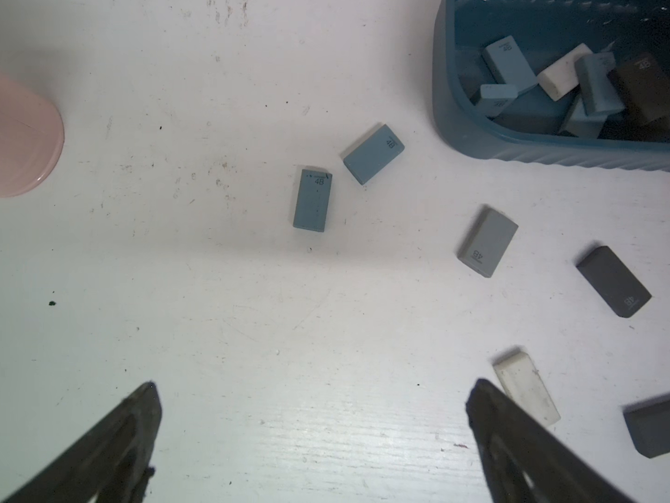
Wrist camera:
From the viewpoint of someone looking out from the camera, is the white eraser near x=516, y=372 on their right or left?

right

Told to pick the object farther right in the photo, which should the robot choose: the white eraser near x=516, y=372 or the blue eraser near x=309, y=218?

the white eraser

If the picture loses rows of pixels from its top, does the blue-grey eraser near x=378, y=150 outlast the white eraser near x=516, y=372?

no

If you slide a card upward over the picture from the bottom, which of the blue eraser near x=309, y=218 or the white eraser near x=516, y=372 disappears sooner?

the white eraser

